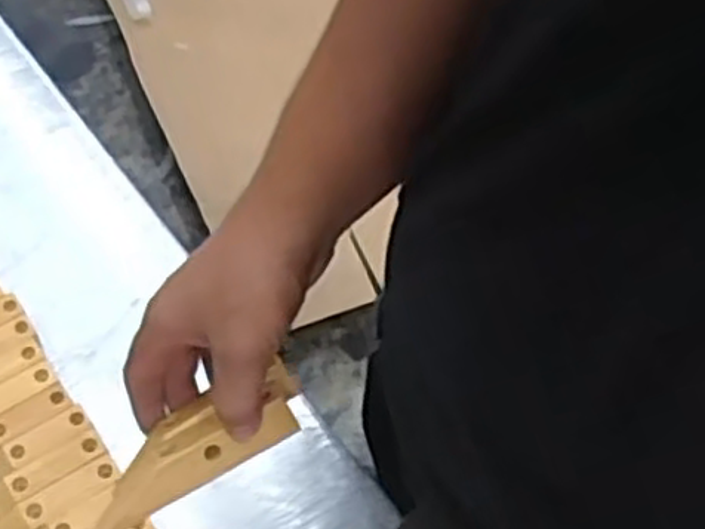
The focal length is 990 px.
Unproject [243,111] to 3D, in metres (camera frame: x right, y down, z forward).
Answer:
(-0.195, -0.271, 1.762)

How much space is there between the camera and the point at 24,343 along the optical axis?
0.779 metres

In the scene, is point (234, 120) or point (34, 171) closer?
point (34, 171)

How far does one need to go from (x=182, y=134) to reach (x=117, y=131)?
19.7 cm

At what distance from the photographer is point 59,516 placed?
69.9cm

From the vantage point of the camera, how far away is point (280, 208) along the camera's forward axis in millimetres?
481

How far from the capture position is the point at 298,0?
1.862 meters

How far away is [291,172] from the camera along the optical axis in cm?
47.8

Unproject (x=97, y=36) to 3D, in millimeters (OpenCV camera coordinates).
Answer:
(-517, -464, 1973)

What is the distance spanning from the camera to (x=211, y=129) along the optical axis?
1741 mm

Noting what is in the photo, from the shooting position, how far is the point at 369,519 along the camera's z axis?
75.3 centimetres

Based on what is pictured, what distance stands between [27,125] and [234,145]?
778 millimetres

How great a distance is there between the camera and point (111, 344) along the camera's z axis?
32.83 inches

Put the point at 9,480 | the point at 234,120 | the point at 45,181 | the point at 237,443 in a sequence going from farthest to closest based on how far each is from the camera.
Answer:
the point at 234,120 → the point at 45,181 → the point at 9,480 → the point at 237,443

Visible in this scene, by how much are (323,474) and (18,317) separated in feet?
0.927

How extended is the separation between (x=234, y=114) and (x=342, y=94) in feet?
4.338

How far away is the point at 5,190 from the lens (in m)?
0.910

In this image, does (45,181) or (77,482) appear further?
(45,181)

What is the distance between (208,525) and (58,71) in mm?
1399

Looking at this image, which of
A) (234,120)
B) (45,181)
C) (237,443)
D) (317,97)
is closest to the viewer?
(317,97)

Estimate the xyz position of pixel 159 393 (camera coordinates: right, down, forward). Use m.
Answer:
(-0.113, 0.075, 0.565)

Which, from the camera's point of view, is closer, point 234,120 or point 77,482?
point 77,482

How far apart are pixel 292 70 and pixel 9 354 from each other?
1.132 m
